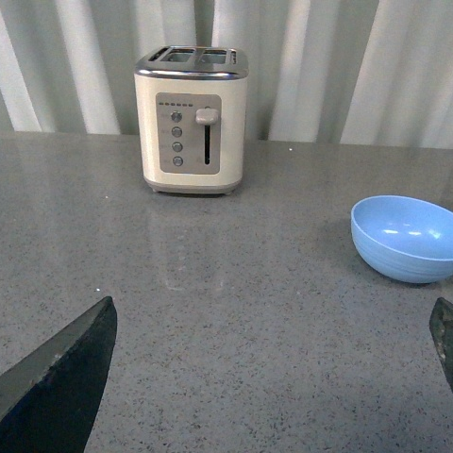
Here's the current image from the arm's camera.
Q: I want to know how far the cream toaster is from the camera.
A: In this image, the depth of the cream toaster is roughly 18.5 in.
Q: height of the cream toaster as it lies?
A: The cream toaster stands 7.2 in high.
